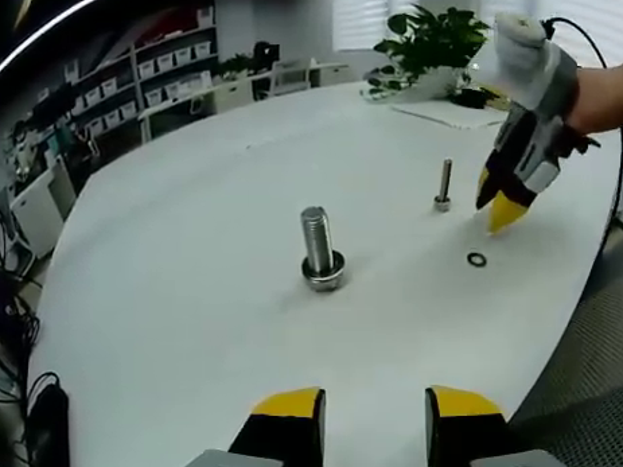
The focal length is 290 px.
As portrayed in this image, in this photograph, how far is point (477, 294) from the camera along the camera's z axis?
0.676 ft

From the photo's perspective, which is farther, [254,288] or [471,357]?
[254,288]

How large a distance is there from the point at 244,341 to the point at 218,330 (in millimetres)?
28

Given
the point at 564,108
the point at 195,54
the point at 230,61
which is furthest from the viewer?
the point at 195,54

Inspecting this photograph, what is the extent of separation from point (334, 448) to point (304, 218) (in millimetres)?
156

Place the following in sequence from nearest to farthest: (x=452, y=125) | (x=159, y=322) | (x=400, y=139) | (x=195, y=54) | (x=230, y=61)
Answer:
(x=159, y=322)
(x=400, y=139)
(x=452, y=125)
(x=230, y=61)
(x=195, y=54)

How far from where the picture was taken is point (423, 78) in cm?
79.0

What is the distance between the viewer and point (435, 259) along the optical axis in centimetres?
24.6

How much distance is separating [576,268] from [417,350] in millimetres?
209

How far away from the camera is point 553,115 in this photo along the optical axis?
0.147 m

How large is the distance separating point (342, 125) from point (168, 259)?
0.468 metres

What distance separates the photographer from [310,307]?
0.745 ft

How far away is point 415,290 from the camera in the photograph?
223mm

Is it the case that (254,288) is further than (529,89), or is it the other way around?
(254,288)

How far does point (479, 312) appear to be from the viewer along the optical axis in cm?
19.1

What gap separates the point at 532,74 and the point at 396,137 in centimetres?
39.0

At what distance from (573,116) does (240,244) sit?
0.343m

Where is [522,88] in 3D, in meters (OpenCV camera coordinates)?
(0.146, -0.115, 0.148)

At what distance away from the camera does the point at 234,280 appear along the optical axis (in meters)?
0.266

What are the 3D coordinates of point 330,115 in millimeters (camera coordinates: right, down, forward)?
(39, -316, 716)

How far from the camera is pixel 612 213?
0.888 ft

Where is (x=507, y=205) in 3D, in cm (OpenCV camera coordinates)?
(17.5, -3.1, 21.4)

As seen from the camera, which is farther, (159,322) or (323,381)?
(159,322)
